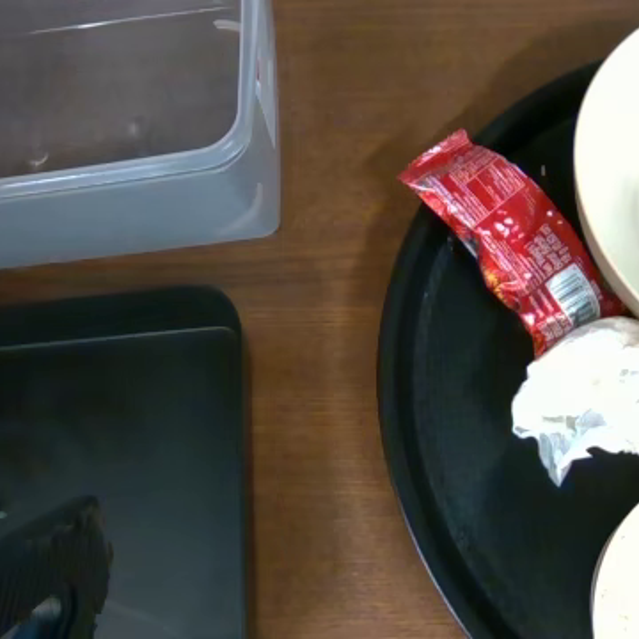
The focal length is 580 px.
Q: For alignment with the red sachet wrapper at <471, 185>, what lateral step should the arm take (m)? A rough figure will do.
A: 0.04 m to the right
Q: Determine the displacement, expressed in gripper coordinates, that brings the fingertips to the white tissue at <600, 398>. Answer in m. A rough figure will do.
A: 0.09 m to the right, 0.07 m down, 0.14 m forward
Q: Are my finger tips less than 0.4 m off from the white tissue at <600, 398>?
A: Yes
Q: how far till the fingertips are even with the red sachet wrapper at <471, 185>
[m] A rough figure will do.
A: Approximately 0.21 m
